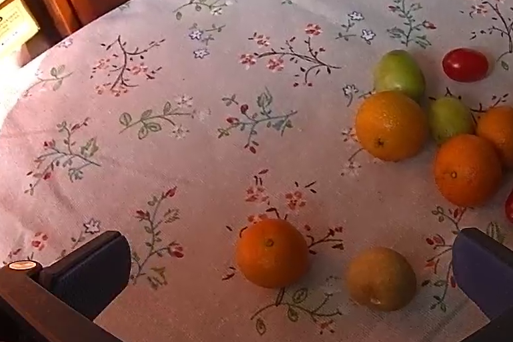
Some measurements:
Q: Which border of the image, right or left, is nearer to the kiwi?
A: right
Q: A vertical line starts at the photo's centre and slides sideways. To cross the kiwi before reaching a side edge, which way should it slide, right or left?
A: right
